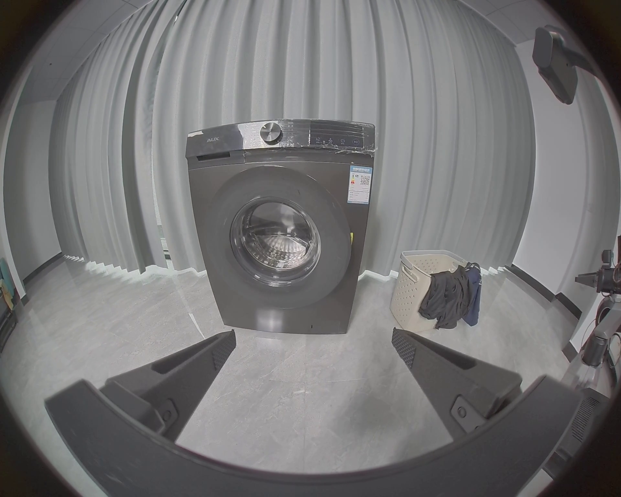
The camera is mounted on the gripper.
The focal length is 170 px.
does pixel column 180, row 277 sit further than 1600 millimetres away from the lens no
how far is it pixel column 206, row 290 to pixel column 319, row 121 around 1109 millimetres
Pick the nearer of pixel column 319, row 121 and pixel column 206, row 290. pixel column 319, row 121
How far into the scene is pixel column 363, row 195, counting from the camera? around 471 millimetres
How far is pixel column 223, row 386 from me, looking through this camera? around 470 millimetres
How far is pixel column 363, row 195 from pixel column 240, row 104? around 911 millimetres
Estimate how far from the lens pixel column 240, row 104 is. around 741 millimetres
